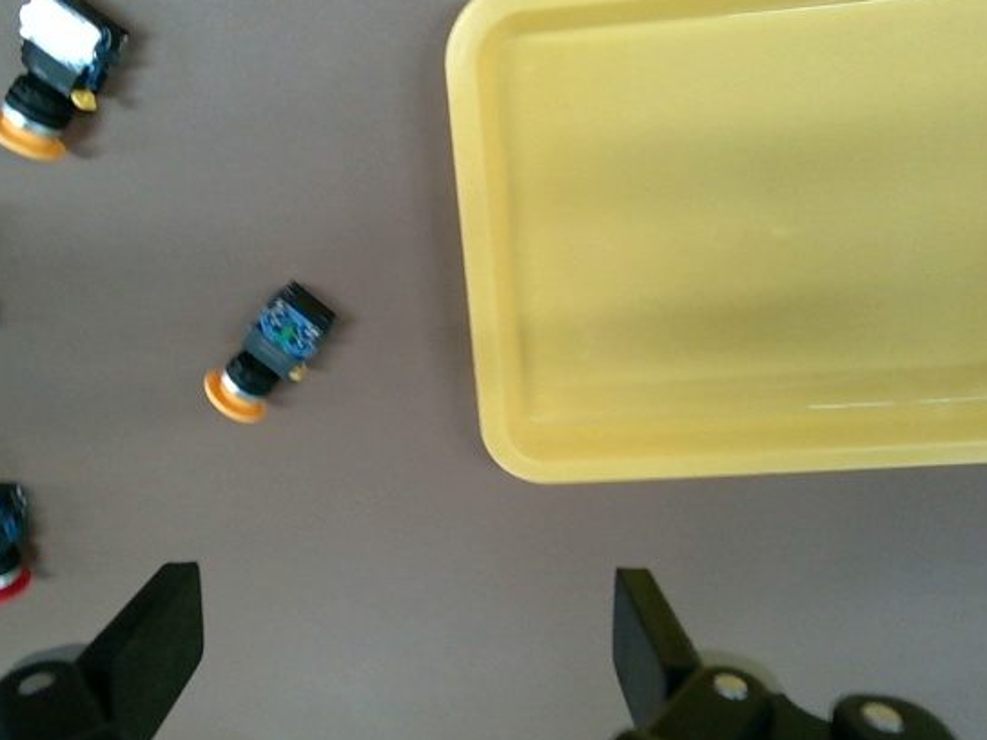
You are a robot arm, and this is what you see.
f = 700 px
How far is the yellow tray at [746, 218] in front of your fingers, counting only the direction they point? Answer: I'd say 214 millimeters.
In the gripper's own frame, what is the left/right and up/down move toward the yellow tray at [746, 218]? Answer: Go 162 millimeters right and 93 millimeters up.
